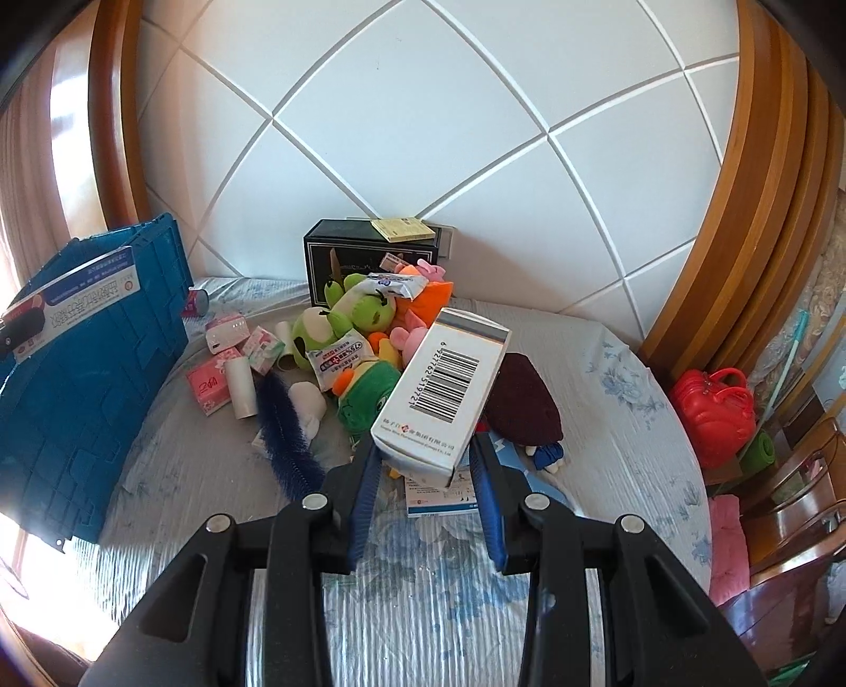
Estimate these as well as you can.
Query: The blue fuzzy stick @ (297, 471) is fixed in place. Closer to the camera or farther from it: which way does the barcode @ (442, 392) have to go to reach it?
Result: farther
Query: right or left: where does the barcode @ (442, 392) have to go to get to the blue fuzzy stick @ (297, 471)?
Result: left
Query: The barcode @ (442, 392) is staying where it is; to get the pink pig @ (406, 340) there, must it go farther from the camera or closer to it?
Result: closer
Query: is the black box @ (359, 247) down or up from the barcode @ (442, 392) in the frame
Result: up
Query: The black box @ (359, 247) stays put while the barcode @ (442, 392) is moved to it. Is that move closer to the camera or farther from the camera?
Result: farther
Query: Does the barcode @ (442, 392) measure under 3 cm across? (yes/no)
Result: Yes.
